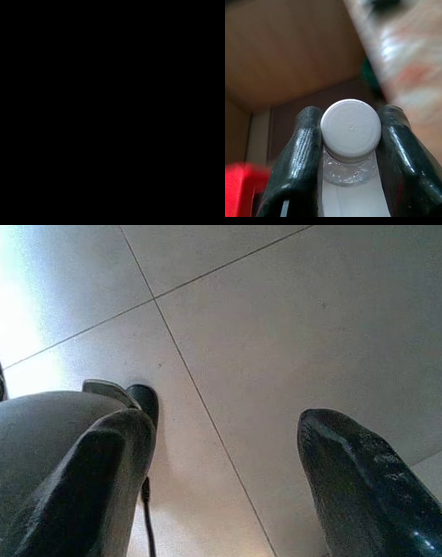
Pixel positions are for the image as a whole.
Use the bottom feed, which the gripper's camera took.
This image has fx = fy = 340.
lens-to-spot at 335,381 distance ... 63.7 cm
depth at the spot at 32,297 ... 58.0 cm
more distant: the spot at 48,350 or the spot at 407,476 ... the spot at 48,350
